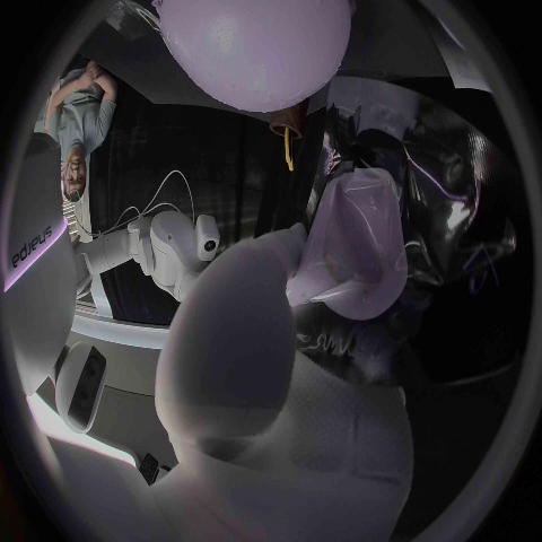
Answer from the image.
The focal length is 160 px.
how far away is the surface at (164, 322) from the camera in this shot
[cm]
Somewhere near 132.1 cm.

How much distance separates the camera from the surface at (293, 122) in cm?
Estimated at 28.5 cm.

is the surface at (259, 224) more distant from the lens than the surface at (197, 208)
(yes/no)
yes

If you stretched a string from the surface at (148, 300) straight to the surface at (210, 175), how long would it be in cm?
Straight line: 107.6 cm.

